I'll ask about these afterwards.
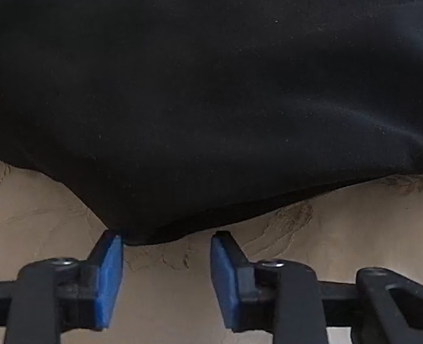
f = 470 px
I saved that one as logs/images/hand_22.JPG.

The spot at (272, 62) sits 6.5 inches from the camera.
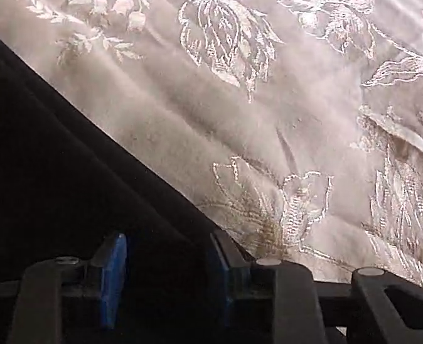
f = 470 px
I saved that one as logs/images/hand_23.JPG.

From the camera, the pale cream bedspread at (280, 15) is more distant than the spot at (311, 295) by 6.0 inches.
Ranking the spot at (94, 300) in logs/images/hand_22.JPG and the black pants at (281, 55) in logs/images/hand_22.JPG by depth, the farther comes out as the black pants at (281, 55) in logs/images/hand_22.JPG.
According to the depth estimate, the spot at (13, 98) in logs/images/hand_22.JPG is 7.9 inches from the camera.
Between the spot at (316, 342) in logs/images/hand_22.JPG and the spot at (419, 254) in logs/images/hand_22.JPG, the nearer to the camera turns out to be the spot at (316, 342) in logs/images/hand_22.JPG.
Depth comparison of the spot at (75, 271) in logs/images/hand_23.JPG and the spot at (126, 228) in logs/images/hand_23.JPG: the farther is the spot at (126, 228) in logs/images/hand_23.JPG.
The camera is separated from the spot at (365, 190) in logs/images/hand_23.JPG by 7.9 inches.
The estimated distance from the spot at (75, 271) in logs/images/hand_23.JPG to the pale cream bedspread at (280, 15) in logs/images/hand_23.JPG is 7.4 inches.
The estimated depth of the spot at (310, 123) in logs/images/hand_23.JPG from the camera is 8.2 inches.
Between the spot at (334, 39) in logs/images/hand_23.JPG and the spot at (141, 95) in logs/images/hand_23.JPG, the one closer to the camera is the spot at (141, 95) in logs/images/hand_23.JPG.
